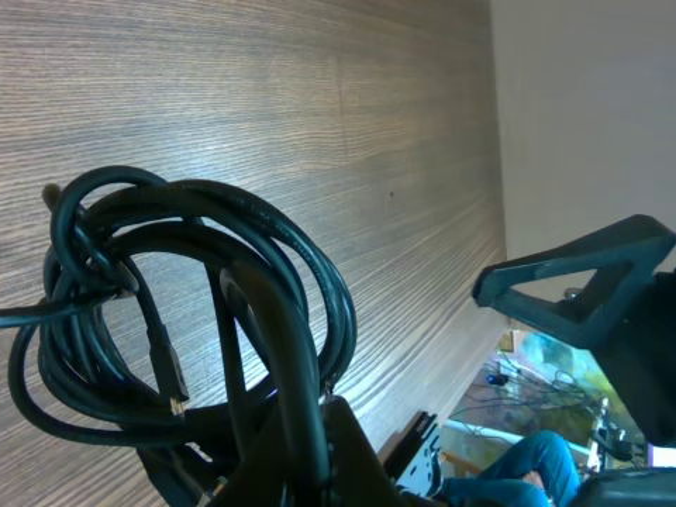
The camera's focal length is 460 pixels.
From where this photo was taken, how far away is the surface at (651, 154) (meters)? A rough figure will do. I'd say 0.70 m.
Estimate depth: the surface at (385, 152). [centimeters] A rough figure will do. It's 51 cm away.
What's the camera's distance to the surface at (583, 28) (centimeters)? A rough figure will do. I'd say 70 cm.
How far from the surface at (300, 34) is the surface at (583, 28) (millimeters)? 528 mm or so.
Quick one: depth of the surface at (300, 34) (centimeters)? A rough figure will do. 39 cm.
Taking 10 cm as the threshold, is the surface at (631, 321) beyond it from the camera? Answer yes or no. yes
